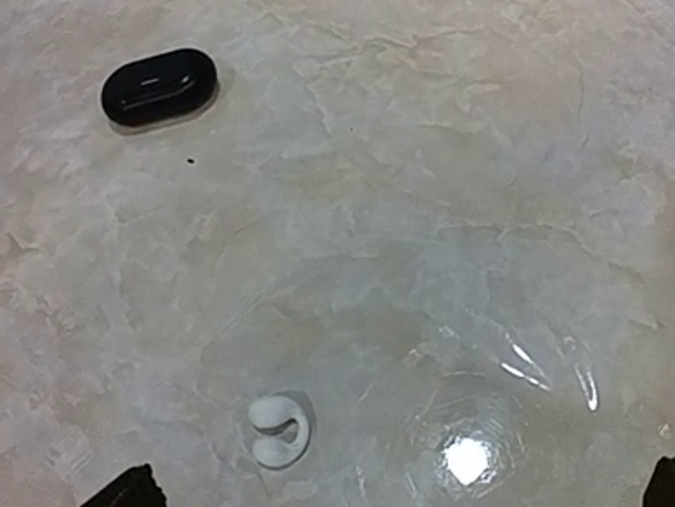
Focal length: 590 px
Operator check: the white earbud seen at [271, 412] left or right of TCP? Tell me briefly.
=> My answer: left.
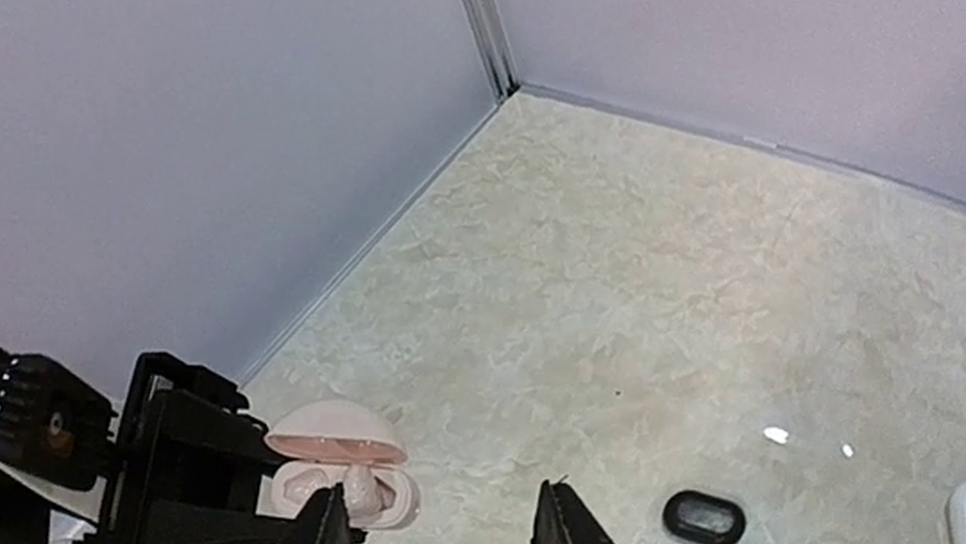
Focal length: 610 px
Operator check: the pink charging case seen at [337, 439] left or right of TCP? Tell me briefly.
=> My answer: left.
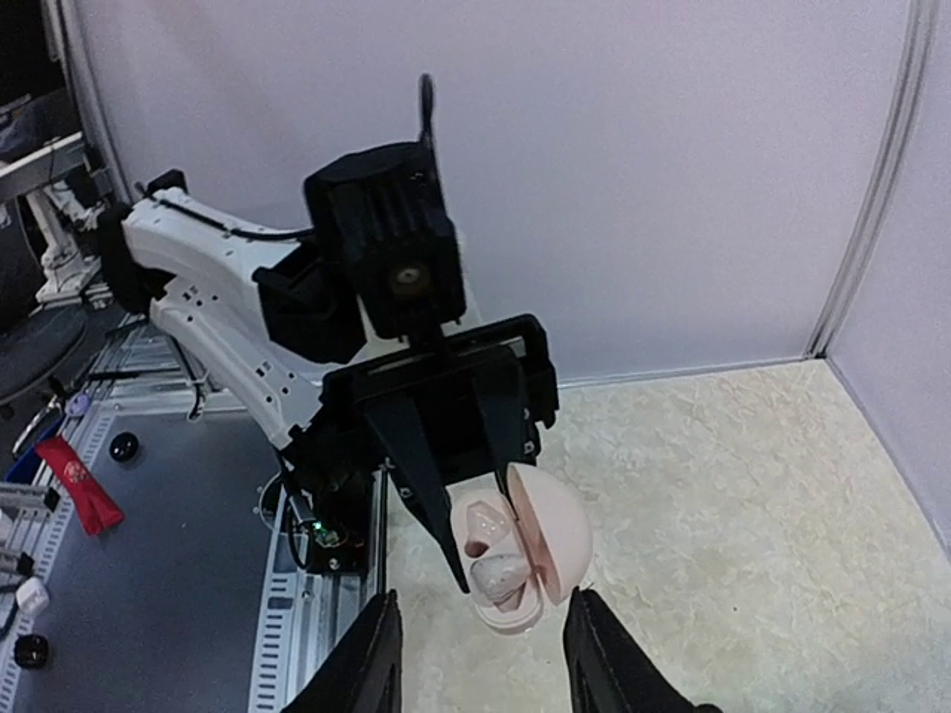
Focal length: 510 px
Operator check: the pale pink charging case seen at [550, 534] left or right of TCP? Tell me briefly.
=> My answer: right.
